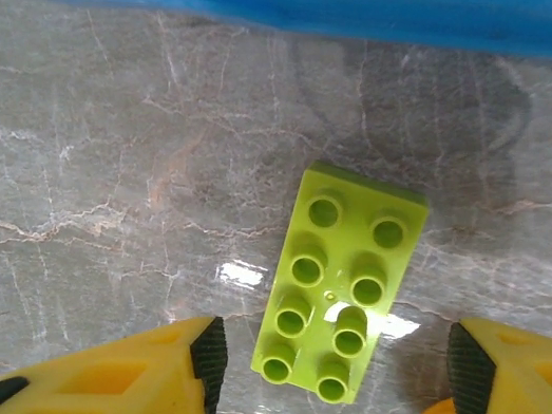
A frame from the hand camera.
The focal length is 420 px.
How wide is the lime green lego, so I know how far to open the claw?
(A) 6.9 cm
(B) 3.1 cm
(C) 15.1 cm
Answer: B
